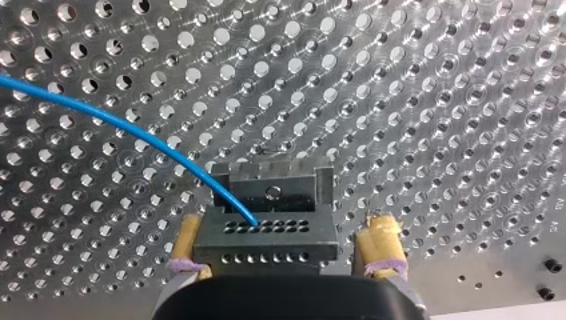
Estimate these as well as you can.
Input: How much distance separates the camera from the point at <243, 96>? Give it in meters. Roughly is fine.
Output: Depth: 0.24 meters.
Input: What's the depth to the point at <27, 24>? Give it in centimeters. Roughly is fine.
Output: Maybe 22 centimeters.
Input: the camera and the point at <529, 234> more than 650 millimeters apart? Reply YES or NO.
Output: NO.
